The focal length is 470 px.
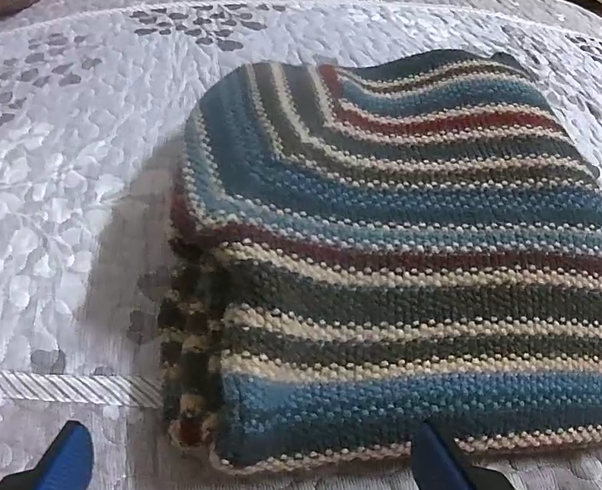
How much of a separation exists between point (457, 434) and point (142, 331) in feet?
0.553

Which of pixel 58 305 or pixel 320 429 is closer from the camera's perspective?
pixel 320 429

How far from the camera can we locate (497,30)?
0.537 m

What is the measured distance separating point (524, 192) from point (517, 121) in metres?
0.053

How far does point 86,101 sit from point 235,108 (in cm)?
20.9

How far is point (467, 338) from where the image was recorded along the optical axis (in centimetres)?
19.4

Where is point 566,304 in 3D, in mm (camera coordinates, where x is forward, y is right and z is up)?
(198, 129, -25)

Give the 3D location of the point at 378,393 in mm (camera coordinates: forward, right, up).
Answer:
(182, 33, -60)

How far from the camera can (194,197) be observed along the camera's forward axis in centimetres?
19.2

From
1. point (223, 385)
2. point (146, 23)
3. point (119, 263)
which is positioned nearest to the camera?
point (223, 385)

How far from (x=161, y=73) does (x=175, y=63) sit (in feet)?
0.070

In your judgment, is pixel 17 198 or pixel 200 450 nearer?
pixel 200 450

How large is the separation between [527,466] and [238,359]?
16.2 centimetres

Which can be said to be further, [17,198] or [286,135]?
[17,198]

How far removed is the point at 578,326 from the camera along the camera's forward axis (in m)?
0.196

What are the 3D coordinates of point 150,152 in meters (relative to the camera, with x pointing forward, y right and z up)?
(0.331, -0.110, 0.071)

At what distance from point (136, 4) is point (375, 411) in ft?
1.893

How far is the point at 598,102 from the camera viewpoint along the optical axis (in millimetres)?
454

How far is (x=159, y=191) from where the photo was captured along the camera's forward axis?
1.006 ft

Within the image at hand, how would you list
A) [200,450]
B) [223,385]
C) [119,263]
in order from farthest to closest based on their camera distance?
1. [119,263]
2. [200,450]
3. [223,385]

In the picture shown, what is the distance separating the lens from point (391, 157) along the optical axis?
9.80 inches

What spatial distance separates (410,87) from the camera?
0.960 ft

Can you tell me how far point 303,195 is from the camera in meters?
0.213
